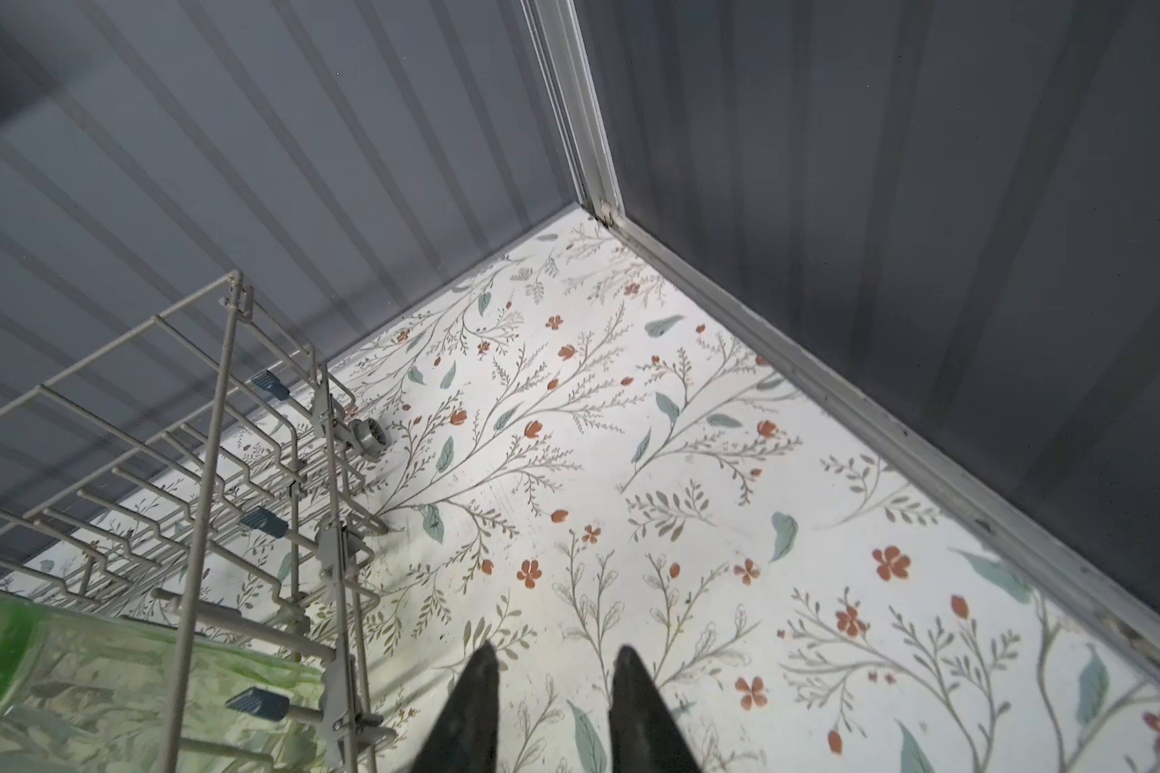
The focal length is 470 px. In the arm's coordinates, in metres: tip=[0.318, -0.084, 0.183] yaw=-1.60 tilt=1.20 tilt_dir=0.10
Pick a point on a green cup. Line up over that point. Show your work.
Green cup: pixel (95, 690)
Going straight down, the gripper lands at: (674, 769)
Offset right in the image ≈ -0.220 m
Offset up in the image ≈ 0.019 m
Image right, in the arm's axes = (cos(yaw), sin(yaw)) = (cos(-1.60), sin(-1.60)) = (-0.029, -1.000)
Image up, in the arm's axes = (-sin(yaw), cos(yaw)) = (1.000, -0.029)
Move = offset right * image right + offset up * image up = -0.220 * (-0.029, -1.000) + 0.019 * (1.000, -0.029) = (0.025, 0.219) m
Target = tip + move = (0.318, -0.084) + (0.025, 0.219) = (0.343, 0.135) m
Distance to move = sqrt(0.025^2 + 0.219^2) = 0.220 m
Lined up already (within 0.02 m)? 0.220 >= 0.02, so no
